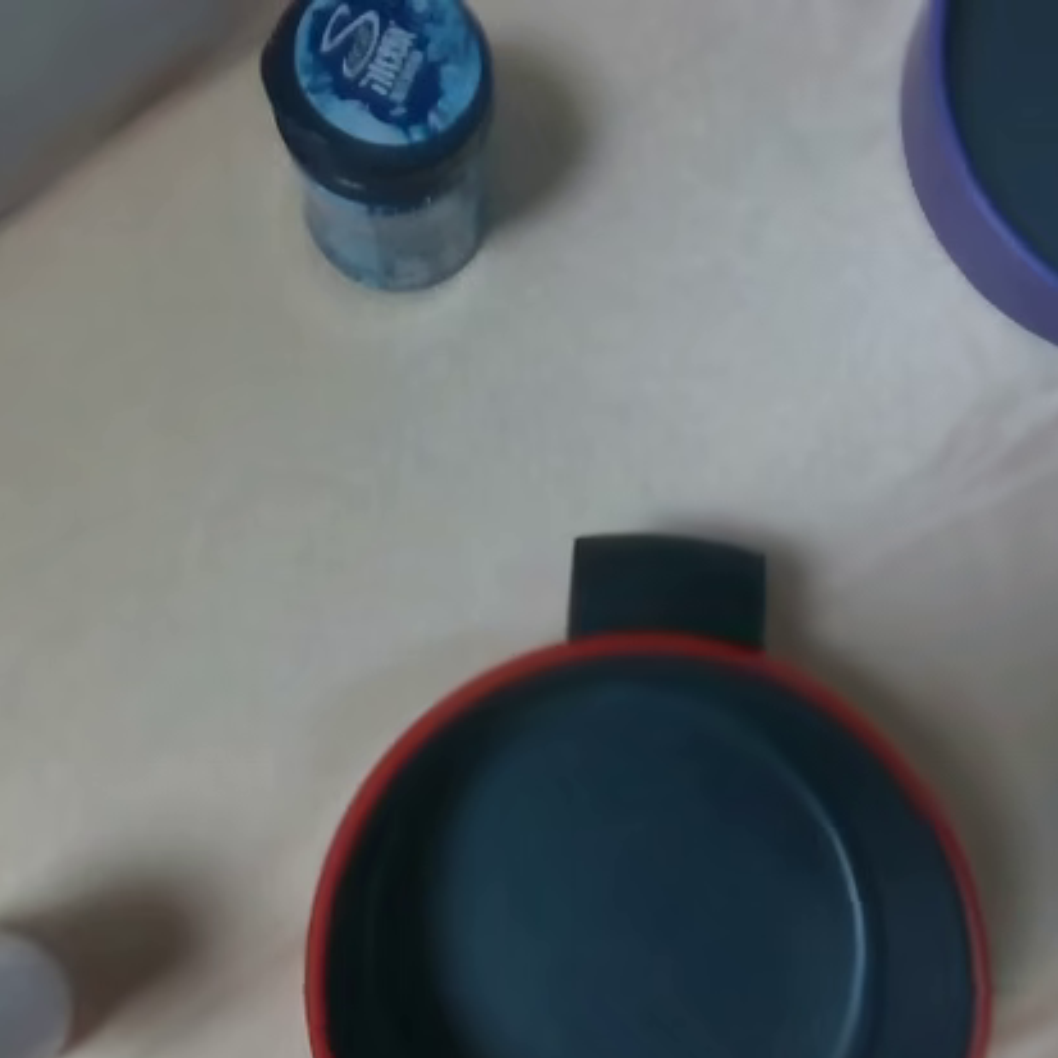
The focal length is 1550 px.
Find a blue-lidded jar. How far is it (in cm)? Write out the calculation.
Pixel: (377, 83)
Edge pixels: (288, 144), (482, 144)
Size in the image = 482 - 288 = 194 px
Real size ≈ 4.2 cm
Distance = focal length × real size / size in the image = 1550 × 4.2 / 194 = 33.6 cm
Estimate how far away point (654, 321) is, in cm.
42.1
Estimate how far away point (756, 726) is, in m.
0.40
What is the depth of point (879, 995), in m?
0.39
